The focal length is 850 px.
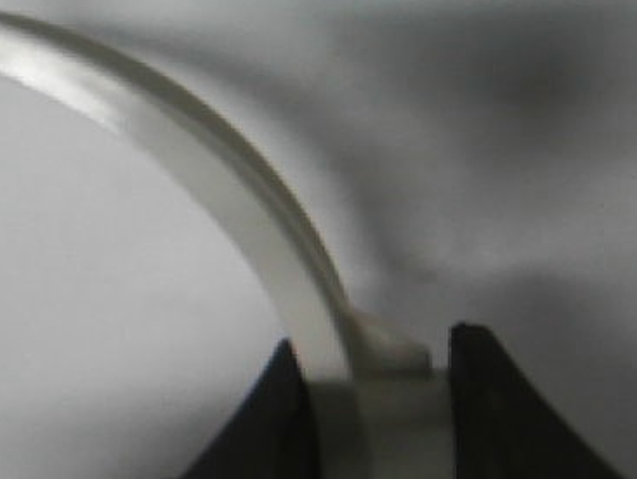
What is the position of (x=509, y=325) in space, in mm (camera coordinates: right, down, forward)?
(33, 15, 148)

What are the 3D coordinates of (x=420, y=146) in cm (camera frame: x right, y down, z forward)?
(1.7, -1.6, 14.4)

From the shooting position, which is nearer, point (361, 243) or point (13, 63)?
point (13, 63)

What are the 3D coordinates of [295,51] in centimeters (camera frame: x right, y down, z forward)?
(-0.4, -3.2, 14.3)

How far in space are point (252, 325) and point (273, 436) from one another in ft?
0.20

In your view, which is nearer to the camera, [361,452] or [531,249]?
[361,452]

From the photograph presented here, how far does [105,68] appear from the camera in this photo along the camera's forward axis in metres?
0.10

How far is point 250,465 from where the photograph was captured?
0.08 m

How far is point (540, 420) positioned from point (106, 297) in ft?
0.28

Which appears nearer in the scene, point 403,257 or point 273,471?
point 273,471

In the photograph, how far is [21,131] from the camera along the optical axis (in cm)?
14.7

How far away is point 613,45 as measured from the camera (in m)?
0.14

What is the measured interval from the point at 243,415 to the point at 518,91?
0.08 m

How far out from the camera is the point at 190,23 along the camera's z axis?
0.14 m

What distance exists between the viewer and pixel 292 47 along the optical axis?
0.14m

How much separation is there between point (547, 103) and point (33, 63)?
85mm

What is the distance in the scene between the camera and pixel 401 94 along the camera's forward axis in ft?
0.47

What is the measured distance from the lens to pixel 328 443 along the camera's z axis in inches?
3.43

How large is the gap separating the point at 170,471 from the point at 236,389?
0.02 meters

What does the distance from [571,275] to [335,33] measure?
58 mm

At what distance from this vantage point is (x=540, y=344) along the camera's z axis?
149mm
